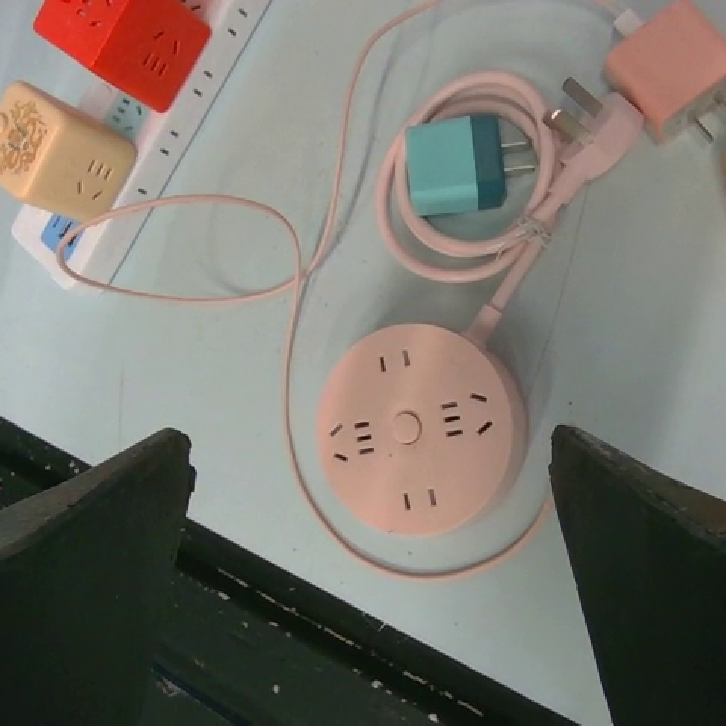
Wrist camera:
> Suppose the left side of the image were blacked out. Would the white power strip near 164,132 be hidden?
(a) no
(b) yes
b
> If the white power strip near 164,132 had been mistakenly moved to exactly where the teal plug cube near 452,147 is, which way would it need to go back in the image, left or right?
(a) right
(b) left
b
